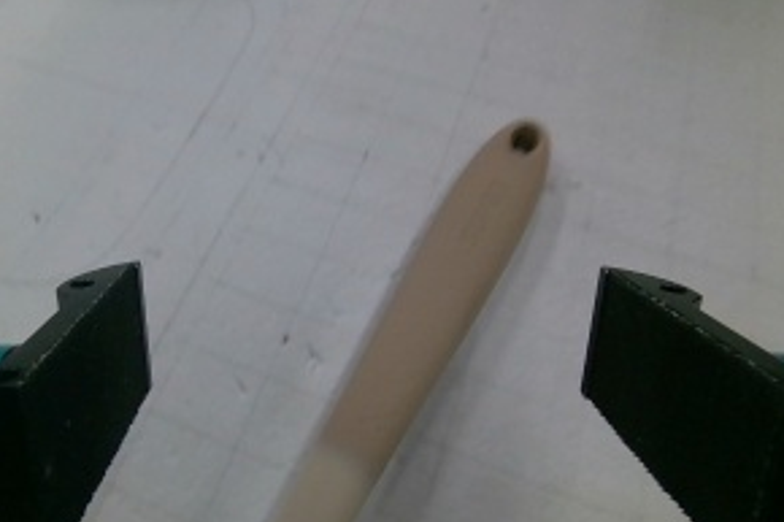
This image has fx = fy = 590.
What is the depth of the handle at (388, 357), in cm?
14.6
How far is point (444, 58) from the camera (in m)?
0.21
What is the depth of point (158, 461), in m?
0.14
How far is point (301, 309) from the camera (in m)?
0.16
